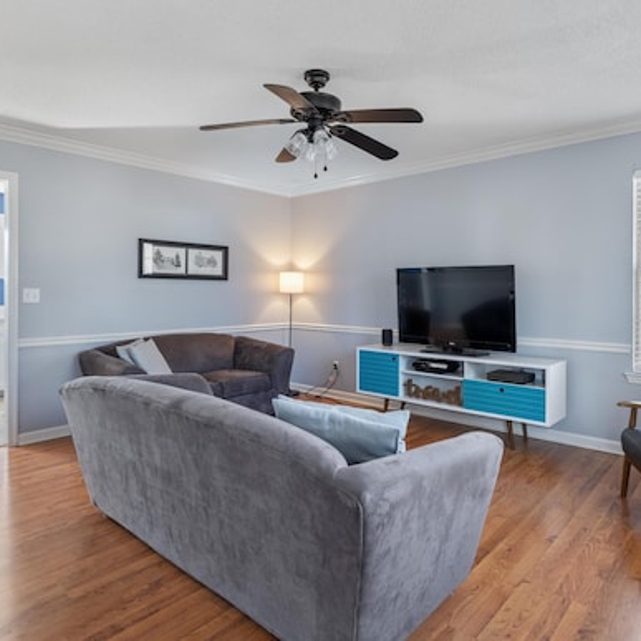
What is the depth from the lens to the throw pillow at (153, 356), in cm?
417.6
